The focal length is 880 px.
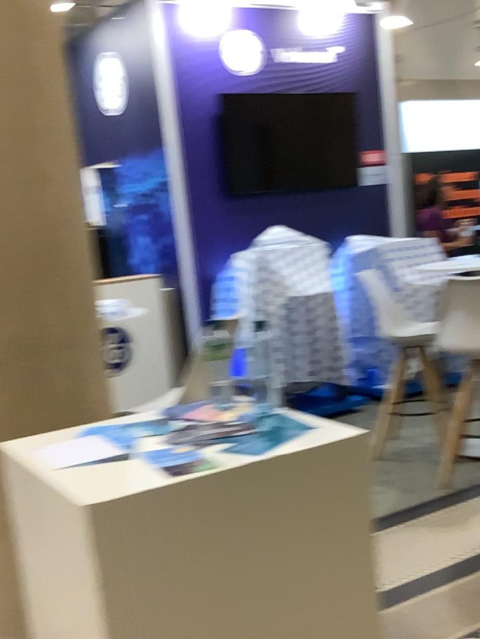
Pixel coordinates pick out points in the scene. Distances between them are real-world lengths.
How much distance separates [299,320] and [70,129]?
0.94m

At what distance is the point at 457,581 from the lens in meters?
3.26

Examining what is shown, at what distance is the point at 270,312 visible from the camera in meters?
2.03

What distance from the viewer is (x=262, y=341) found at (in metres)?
2.04

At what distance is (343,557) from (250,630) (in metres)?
0.24

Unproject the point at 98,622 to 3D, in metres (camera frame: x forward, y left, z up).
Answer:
(1.60, 0.26, -0.56)

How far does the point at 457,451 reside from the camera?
4.53 m

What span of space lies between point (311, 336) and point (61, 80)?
1050 mm

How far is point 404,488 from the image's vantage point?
4327 mm

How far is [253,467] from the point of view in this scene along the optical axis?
1659 mm

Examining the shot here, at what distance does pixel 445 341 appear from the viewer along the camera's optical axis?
13.9ft

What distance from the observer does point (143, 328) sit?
8.68 ft

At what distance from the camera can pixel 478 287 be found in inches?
167

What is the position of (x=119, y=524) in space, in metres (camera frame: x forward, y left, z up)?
(1.56, 0.21, -0.37)

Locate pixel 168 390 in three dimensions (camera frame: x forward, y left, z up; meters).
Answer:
(2.71, 0.22, -0.22)
